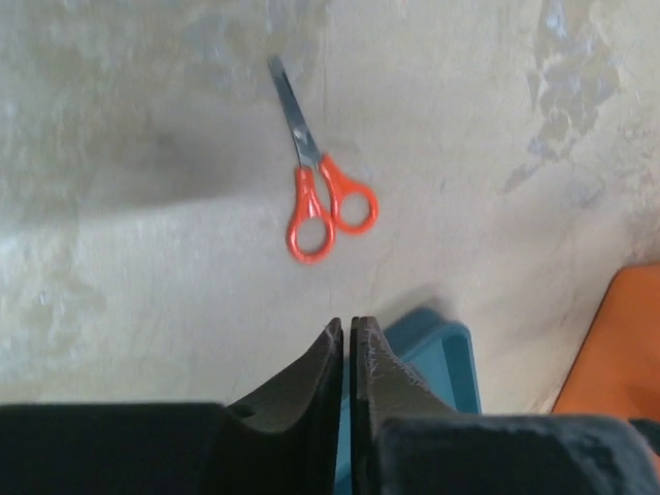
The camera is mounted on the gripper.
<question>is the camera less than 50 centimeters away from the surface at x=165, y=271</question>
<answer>Yes.</answer>
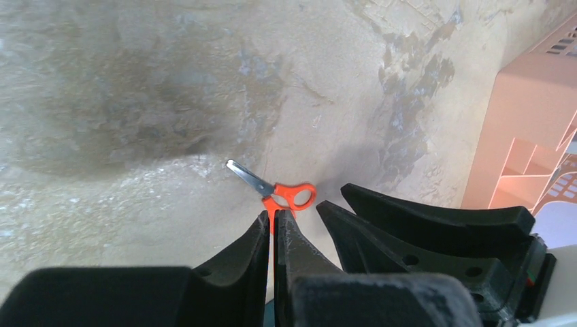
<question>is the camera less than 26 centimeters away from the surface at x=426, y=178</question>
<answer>No.</answer>
